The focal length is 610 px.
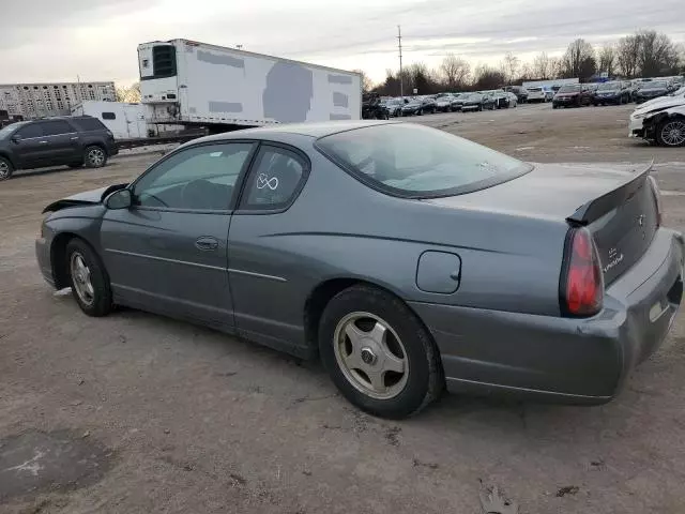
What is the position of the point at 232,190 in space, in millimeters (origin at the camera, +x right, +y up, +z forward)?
(-658, 401, 3648)

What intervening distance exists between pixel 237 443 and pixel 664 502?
188 centimetres

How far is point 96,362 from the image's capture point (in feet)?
13.4

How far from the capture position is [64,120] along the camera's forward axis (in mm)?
18703

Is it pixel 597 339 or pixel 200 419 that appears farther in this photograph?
pixel 200 419

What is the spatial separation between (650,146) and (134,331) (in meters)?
14.0

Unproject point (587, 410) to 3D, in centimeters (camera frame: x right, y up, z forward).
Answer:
(124, -78, 309)

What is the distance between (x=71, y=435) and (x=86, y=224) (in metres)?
1.96

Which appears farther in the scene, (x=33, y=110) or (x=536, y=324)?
(x=33, y=110)

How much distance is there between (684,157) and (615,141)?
4463mm

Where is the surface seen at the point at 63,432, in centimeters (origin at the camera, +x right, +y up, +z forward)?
(-148, -93, 322)

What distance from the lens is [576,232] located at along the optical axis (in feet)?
8.07

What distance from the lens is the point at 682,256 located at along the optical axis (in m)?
3.29

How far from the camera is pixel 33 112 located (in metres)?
38.0

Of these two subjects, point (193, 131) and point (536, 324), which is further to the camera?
point (193, 131)

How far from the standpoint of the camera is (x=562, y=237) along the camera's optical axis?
2.46 meters

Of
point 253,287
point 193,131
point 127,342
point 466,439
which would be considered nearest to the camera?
point 466,439

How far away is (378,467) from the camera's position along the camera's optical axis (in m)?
2.74

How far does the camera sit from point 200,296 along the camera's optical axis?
3.82 meters

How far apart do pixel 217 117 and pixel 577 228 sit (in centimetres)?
2080

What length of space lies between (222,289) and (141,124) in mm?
24639

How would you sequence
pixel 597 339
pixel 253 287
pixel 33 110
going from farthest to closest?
pixel 33 110 > pixel 253 287 > pixel 597 339

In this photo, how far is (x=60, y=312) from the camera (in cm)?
516
